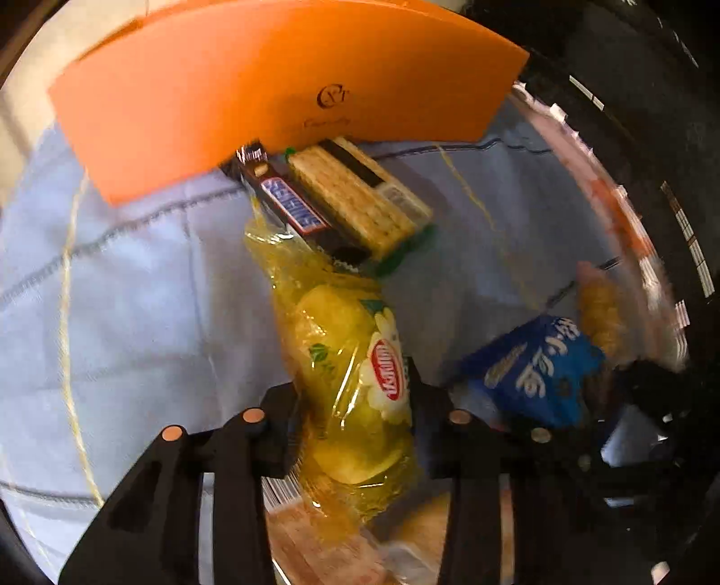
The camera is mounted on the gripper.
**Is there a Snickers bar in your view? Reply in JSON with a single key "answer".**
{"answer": "yes"}

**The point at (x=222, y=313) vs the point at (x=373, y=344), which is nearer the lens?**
point at (x=373, y=344)

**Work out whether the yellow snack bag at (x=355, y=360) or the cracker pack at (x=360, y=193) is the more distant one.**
cracker pack

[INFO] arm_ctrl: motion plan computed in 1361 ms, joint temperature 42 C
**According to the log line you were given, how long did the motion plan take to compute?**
1361 ms

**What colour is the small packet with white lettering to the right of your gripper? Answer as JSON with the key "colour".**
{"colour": "blue"}

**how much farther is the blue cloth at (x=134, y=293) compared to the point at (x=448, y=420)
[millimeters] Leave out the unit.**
30

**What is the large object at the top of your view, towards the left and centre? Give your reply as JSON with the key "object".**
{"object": "box"}

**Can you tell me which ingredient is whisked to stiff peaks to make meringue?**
Egg whites

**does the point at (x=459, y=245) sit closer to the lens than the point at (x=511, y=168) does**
Yes.

